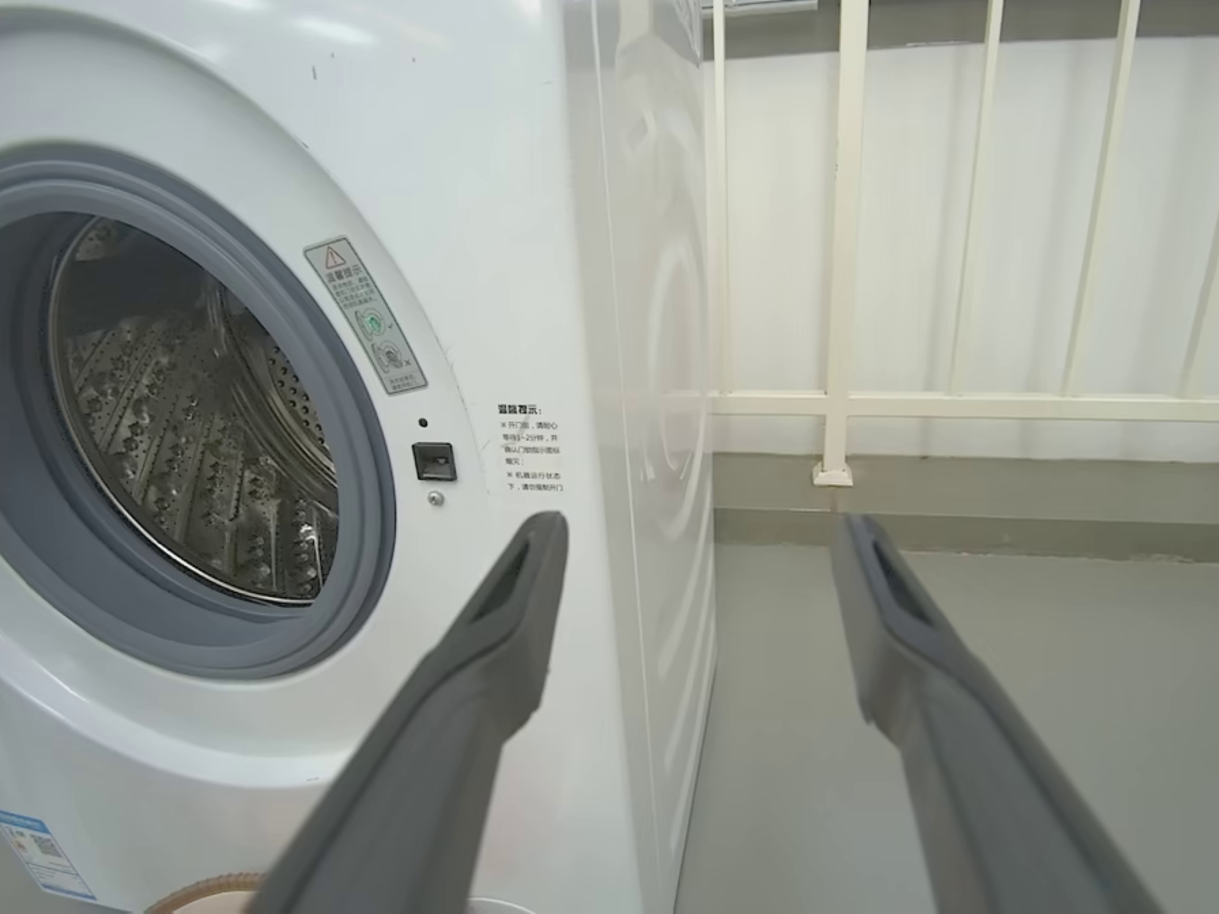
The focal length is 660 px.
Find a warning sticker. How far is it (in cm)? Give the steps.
Location: (336, 263)
Opposite edges: (324, 243), (412, 389)
Apparent size = √((412 − 324)² + (389 − 243)²) = 170 px
Physical size ≈ 8.6 cm
Distance from the camera = focal length × physical size / apparent size = 660 × 8.6 / 170 = 33.4 cm
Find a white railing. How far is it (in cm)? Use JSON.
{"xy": [838, 401], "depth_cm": 130.7}
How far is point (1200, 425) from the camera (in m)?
1.309
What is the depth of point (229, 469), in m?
0.765
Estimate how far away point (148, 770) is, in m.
0.506
